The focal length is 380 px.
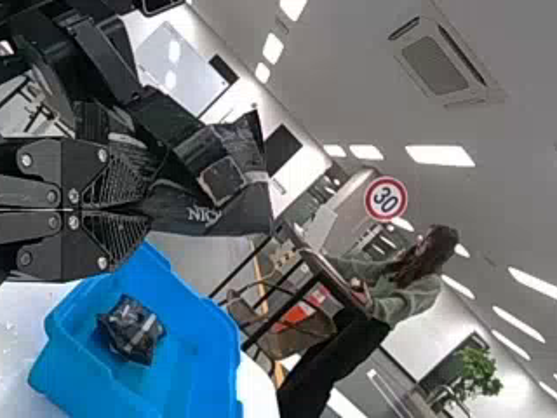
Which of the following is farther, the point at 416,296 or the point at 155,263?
the point at 416,296

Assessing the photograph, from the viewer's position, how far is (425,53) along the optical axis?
9.849 feet

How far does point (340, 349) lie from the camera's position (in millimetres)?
1822

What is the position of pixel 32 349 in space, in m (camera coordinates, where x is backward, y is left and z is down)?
(-0.375, 0.251, 0.143)

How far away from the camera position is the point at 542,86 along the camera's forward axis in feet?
7.918

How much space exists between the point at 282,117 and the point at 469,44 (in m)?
4.126

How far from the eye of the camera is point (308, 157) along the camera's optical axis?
267.67 inches

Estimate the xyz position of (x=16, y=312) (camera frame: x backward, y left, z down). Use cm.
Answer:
(-39.4, 28.2, 11.1)

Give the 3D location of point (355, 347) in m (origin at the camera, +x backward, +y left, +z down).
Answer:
(-1.821, -0.368, 0.663)

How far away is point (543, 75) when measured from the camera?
2.347 meters

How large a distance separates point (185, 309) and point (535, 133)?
3047 mm

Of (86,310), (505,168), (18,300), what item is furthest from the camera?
(505,168)

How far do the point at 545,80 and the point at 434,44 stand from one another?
0.819m

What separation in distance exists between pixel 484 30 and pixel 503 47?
0.534 ft

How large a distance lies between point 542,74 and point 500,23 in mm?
409

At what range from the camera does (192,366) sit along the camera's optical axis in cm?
57.4

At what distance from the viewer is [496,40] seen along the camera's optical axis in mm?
2393

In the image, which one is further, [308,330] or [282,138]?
[282,138]

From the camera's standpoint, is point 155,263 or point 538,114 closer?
point 155,263

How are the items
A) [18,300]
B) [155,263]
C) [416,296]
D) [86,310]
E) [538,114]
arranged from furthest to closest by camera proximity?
[538,114], [416,296], [155,263], [86,310], [18,300]

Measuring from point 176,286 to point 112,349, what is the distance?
0.151 meters

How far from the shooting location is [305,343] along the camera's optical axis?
208.8 centimetres

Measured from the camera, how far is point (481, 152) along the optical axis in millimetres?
3463
